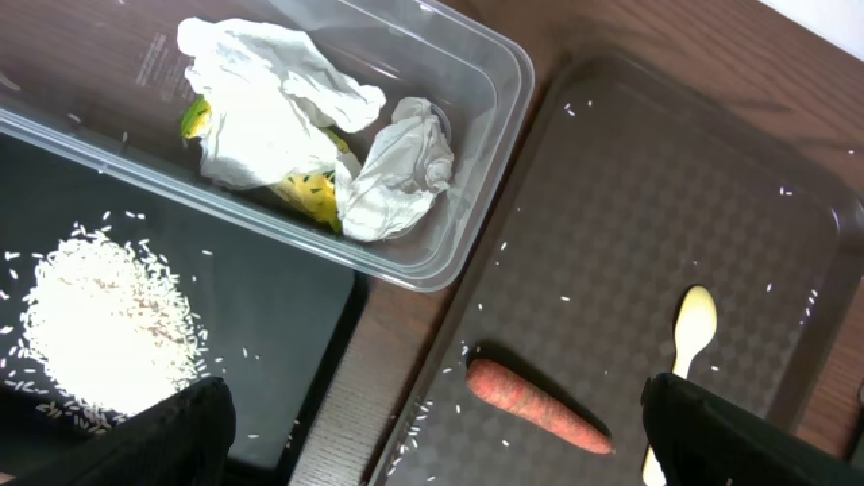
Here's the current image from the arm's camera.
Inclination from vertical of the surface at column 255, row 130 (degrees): 46°
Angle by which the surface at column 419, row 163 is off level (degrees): 22°
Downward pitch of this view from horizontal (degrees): 81°
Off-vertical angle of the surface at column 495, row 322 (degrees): 90°
